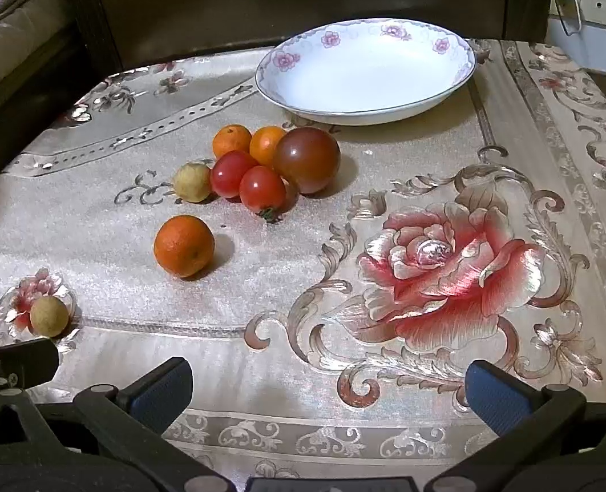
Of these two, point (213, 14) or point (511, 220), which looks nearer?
point (511, 220)

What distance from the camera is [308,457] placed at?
0.543 feet

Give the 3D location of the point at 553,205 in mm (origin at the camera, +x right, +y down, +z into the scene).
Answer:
(153, -27, 227)

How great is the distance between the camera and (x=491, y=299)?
19.6cm

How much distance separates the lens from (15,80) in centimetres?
38.2

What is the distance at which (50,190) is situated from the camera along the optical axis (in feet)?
1.10

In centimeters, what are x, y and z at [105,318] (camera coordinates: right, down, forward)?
(-12.1, 4.3, 23.5)

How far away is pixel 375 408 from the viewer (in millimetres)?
174

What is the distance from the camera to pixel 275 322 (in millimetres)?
215

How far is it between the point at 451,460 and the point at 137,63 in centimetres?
52.6

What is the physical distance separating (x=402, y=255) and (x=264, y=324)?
8.3 cm

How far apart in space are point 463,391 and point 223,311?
0.13 metres

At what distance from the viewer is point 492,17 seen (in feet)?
1.17

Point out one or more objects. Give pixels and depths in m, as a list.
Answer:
- plate (275, 78): 0.348 m

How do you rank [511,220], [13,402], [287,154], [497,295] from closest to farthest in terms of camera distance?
[13,402], [497,295], [511,220], [287,154]

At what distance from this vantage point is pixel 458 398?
0.17 meters

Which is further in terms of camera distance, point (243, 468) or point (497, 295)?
point (497, 295)

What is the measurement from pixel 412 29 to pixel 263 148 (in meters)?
0.21
